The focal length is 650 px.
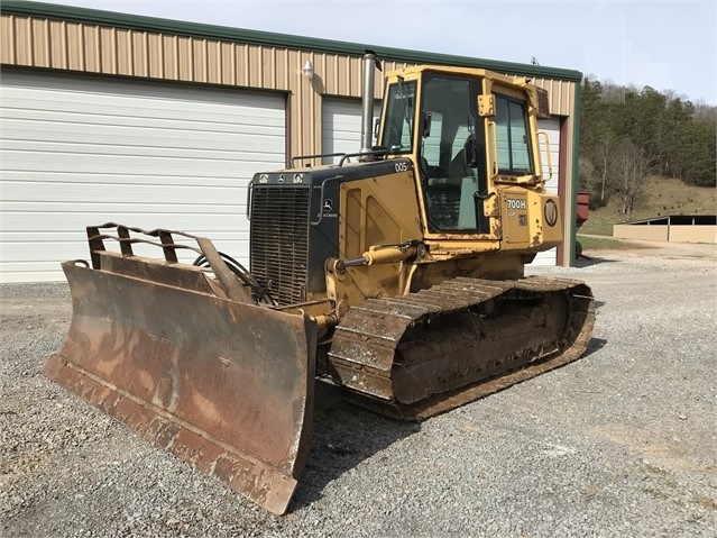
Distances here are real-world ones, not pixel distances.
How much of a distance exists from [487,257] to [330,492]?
11.3ft

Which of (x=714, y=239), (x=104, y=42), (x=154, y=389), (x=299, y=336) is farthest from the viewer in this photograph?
(x=714, y=239)

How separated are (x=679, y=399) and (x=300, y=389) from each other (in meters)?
3.58

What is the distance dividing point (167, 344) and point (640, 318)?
23.0 feet

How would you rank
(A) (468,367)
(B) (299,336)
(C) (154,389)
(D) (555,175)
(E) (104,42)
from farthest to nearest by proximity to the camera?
(D) (555,175)
(E) (104,42)
(A) (468,367)
(C) (154,389)
(B) (299,336)

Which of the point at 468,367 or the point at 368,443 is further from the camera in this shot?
the point at 468,367

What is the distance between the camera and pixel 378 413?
4.98 metres

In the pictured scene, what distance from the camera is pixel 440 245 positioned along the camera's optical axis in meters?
5.88

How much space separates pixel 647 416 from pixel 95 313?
4.70 metres

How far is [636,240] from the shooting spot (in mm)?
31953

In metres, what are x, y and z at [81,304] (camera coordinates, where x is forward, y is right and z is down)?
(5.92, -2.54, 0.33)

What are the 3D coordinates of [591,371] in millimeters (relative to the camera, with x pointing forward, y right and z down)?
(6383, 2306, 1009)

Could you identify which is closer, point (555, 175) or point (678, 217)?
point (555, 175)

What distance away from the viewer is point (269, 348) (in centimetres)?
400

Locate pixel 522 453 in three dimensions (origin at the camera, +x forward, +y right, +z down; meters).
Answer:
(4.29, 1.09, 1.22)

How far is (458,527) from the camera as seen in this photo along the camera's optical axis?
10.9 feet

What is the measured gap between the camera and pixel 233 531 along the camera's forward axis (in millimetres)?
3268

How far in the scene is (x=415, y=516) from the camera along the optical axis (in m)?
3.45

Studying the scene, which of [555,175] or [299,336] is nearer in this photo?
[299,336]

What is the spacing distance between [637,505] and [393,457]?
4.81 feet

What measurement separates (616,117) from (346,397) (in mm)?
61508

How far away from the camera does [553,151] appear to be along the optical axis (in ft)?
51.8

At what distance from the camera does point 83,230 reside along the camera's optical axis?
37.8 feet
